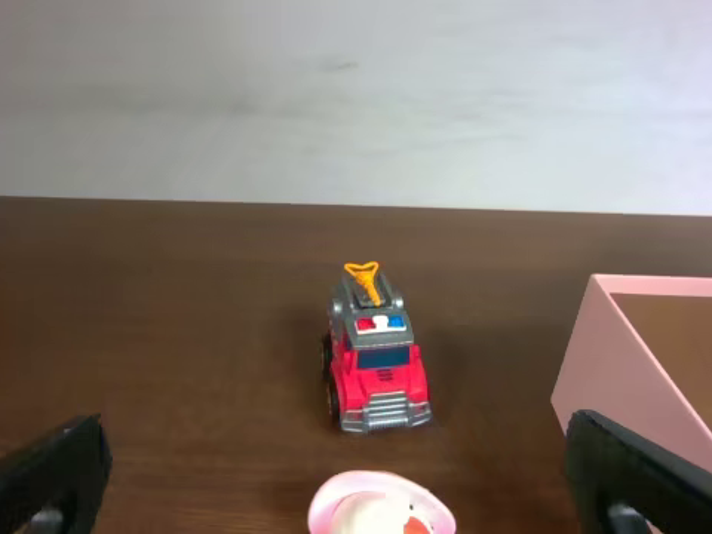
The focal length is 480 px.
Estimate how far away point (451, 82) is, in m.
0.546
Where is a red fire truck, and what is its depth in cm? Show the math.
Location: (373, 365)
Endpoints: (355, 264), (383, 428)
Size in the image = sqrt((383 - 355)^2 + (428 - 264)^2) = 166 px
Real size ≈ 11.2 cm
Distance from the camera = focal length * real size / size in the image = 480 * 11.2 / 166 = 32.4 cm
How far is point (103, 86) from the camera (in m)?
0.577
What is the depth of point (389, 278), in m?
0.469
